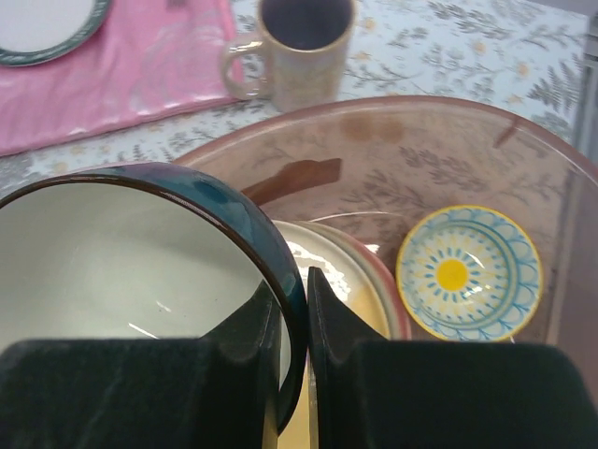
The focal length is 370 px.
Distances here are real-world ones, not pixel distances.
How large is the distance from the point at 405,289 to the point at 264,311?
25.1cm

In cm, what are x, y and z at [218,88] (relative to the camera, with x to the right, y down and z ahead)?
(-8.9, -15.4, 40.2)

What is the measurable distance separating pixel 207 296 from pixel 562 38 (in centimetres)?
54.0

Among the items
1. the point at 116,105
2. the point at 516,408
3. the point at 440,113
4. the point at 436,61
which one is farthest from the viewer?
the point at 436,61

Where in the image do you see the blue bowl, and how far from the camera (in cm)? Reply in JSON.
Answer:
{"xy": [121, 271], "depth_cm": 14.7}

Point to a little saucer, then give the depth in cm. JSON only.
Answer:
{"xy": [467, 271], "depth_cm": 35.9}

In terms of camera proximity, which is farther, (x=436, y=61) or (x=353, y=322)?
(x=436, y=61)

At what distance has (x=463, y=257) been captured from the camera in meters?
0.360

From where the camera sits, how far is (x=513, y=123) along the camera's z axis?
0.250 metres

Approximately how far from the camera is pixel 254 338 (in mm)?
78

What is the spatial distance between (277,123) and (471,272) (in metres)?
0.244

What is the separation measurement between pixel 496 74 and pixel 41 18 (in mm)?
544

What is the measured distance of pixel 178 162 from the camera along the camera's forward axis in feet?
0.782

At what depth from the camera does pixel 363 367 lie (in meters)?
0.033

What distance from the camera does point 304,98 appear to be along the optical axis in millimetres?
380

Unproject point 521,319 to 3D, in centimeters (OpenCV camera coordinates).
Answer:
(19.0, 7.7, 31.0)

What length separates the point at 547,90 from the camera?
435 mm

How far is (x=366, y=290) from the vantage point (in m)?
0.292

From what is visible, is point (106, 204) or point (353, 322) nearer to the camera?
point (353, 322)
